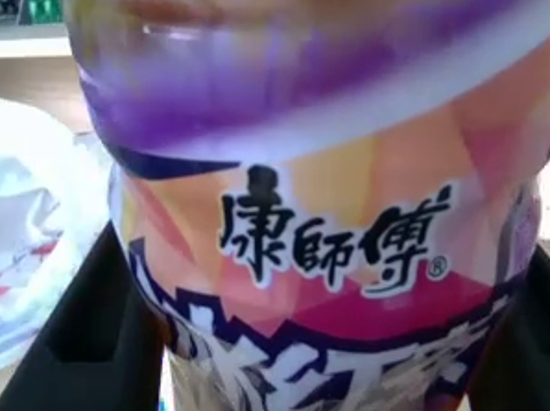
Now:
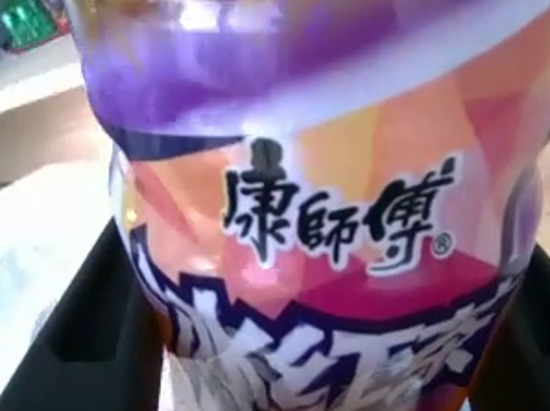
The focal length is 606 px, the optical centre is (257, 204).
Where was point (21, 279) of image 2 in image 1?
out of view
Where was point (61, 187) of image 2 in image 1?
out of view
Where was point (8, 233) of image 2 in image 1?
out of view
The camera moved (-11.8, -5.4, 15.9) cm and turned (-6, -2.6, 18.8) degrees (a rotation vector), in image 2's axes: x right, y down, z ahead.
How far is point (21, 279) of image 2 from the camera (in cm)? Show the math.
Match in image 1: out of view, so can't triangulate
Estimated depth ≈ 49.0 cm
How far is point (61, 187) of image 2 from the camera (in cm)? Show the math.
Match in image 1: out of view, so can't triangulate
Estimated depth ≈ 44.9 cm
